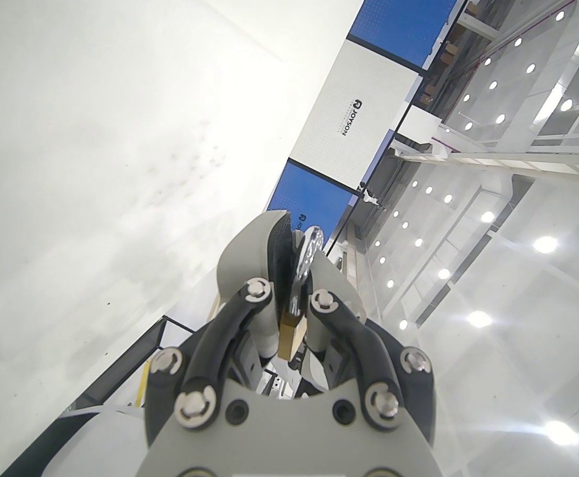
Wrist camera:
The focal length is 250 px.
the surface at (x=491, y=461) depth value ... 5.272 m.
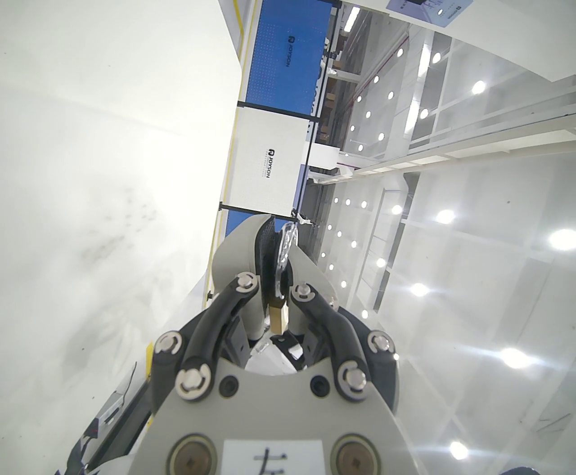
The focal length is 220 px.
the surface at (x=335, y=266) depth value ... 10.707 m.
